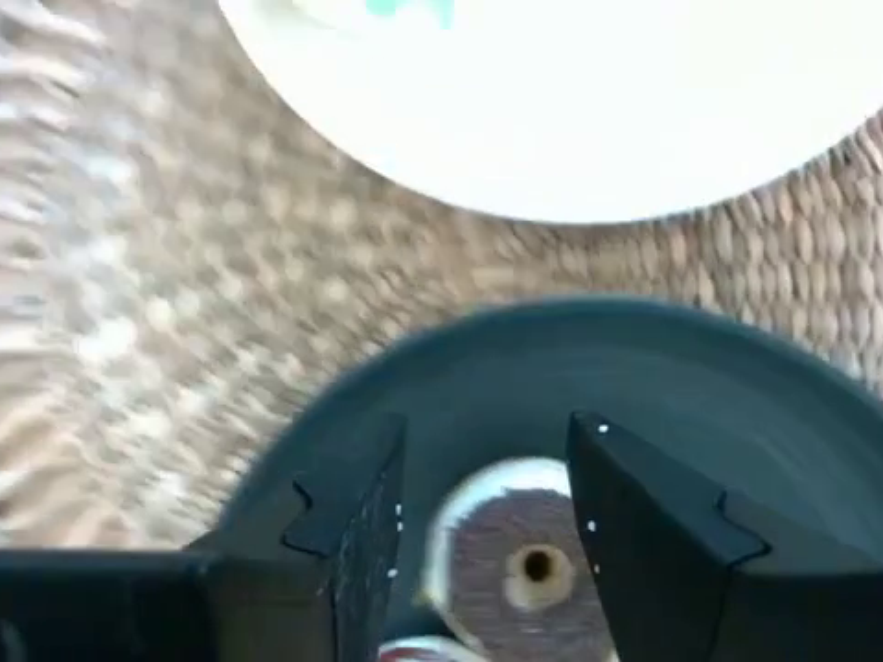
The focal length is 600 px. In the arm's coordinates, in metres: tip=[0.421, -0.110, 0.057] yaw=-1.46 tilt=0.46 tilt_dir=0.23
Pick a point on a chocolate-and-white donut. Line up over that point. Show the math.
Chocolate-and-white donut: at (521, 550)
Where the gripper would land: (481, 429)
Offset right in the picture ≈ 0.009 m
Offset up in the picture ≈ -0.028 m
Picture right, in the arm's axes = (cos(yaw), sin(yaw)) = (cos(-1.46), sin(-1.46)) = (0.111, -0.994)
Picture up, in the arm's axes = (-sin(yaw), cos(yaw)) = (0.994, 0.111)
Move = offset right × picture right + offset up × picture up = 0.009 × (0.111, -0.994) + (-0.028) × (0.994, 0.111) = (-0.027, -0.012) m
Goal = tip + move = (0.421, -0.110) + (-0.027, -0.012) = (0.394, -0.122) m
Distance to move = √((-0.027)² + (-0.012)²) = 0.030 m
Lined up to begin with (within 0.02 m)? 0.030 ≥ 0.02, so no
